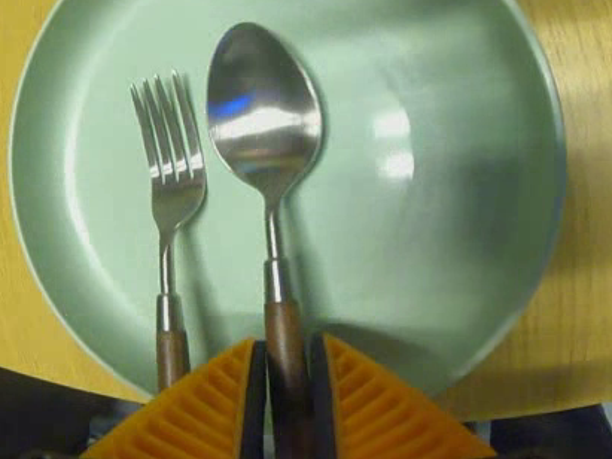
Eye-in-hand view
What is the true 3D distance from the pale green round plate located at 459,48 to pixel 577,167?
A: 0.01 m
B: 0.03 m
C: 0.02 m
D: 0.05 m
D: 0.05 m
What is the true 3D distance from the wooden-handled steel fork located at 171,167 to the steel spoon located at 264,115?
A: 0.02 m
B: 0.04 m
B: 0.04 m
What is the true 3D distance from pixel 322,286 to pixel 587,14?
A: 0.13 m
B: 0.07 m
A: 0.13 m
What is the true 3D distance from pixel 530,103 to pixel 469,15?
A: 0.07 m
B: 0.15 m
C: 0.03 m
D: 0.02 m
C: 0.03 m
What is the true 3D distance from pixel 85,254 to pixel 520,27?
A: 0.18 m
B: 0.10 m
C: 0.06 m
A: 0.18 m
What depth would a depth sensor at the camera report for the pale green round plate located at 459,48?
A: 0.07 m
B: 0.12 m
B: 0.12 m
Give the depth of the wooden-handled steel fork located at 171,167 relative to the camera.
A: 0.16 m
B: 0.08 m
C: 0.24 m
D: 0.11 m
A: 0.16 m
If I'm looking through this camera, how far away is the steel spoon located at 264,115?
A: 0.15 m
B: 0.07 m
C: 0.58 m
D: 0.29 m
A: 0.15 m
